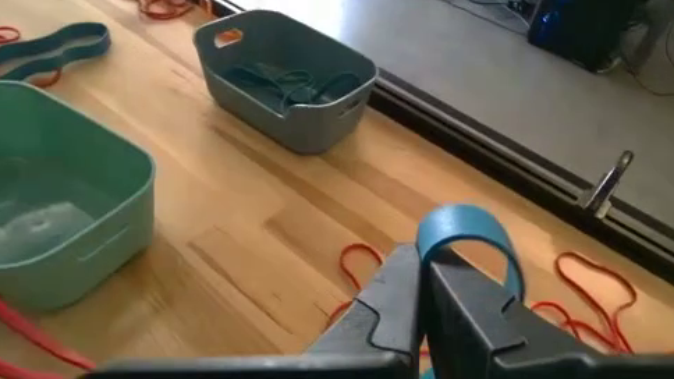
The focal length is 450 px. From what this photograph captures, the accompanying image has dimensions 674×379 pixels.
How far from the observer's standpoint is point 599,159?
73.84 inches

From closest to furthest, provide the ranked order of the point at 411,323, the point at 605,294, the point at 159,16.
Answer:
the point at 411,323 < the point at 605,294 < the point at 159,16

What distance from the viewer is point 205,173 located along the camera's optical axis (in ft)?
1.213

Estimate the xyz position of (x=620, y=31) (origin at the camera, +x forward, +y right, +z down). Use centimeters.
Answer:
(232.4, 156.0, -87.2)

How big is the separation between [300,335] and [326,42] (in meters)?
0.269

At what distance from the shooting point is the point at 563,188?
378 mm

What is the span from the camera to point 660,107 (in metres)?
2.263

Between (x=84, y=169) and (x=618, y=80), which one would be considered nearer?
(x=84, y=169)

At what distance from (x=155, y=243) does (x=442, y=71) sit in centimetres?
213.2

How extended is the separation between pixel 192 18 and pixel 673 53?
3354 millimetres

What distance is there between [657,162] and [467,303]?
92.48 inches

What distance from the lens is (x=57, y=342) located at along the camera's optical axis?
266mm

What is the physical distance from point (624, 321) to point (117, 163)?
371 mm

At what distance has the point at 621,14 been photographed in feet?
7.469

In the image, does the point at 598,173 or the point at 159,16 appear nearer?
the point at 159,16

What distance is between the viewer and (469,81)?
87.14 inches

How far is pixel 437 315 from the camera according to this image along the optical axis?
82 millimetres

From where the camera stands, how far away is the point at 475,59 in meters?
2.383

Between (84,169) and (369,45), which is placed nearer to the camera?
(84,169)

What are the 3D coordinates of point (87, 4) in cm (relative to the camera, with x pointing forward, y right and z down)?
(53.3, -27.9, -20.8)

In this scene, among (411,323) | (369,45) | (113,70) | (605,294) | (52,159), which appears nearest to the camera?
(411,323)

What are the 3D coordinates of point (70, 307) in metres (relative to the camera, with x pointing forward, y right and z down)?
(0.281, -0.155, 0.069)

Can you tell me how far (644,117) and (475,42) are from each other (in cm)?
98.1
